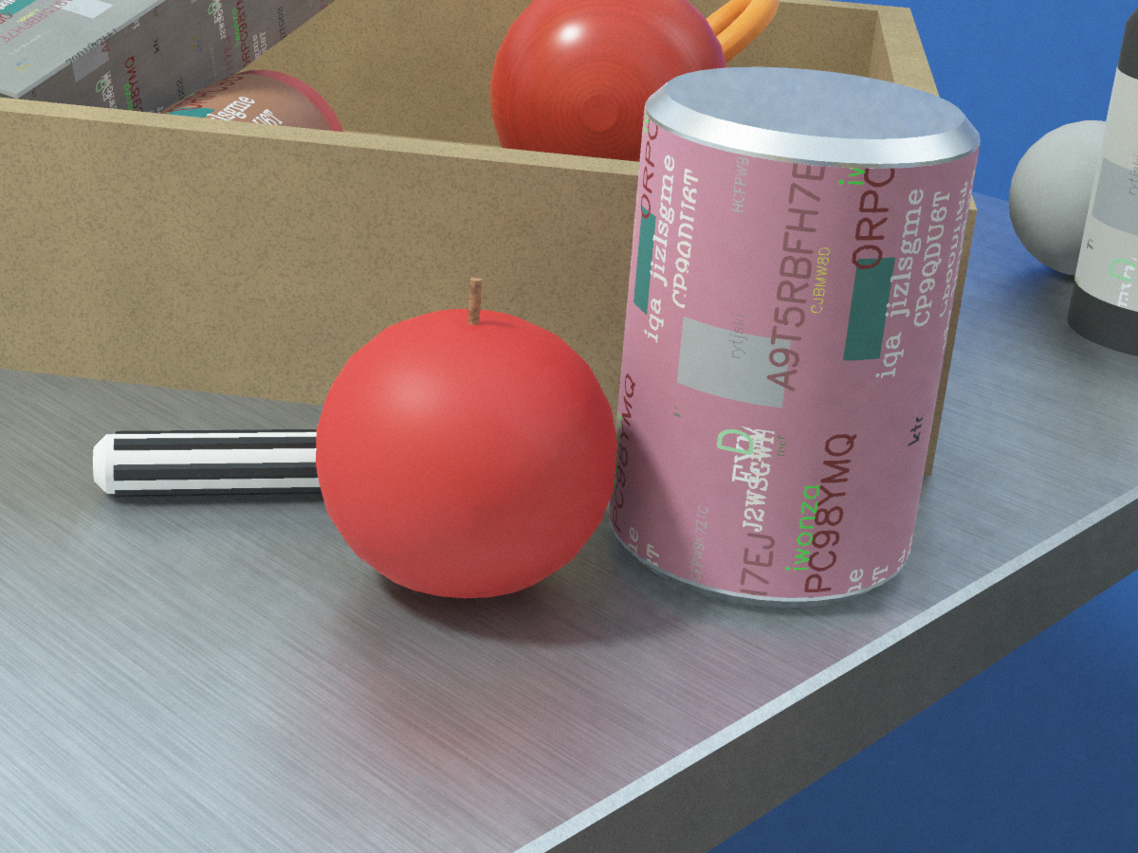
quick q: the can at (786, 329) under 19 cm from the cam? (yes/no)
no

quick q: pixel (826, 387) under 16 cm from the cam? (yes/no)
no

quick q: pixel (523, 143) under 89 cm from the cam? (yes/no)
yes

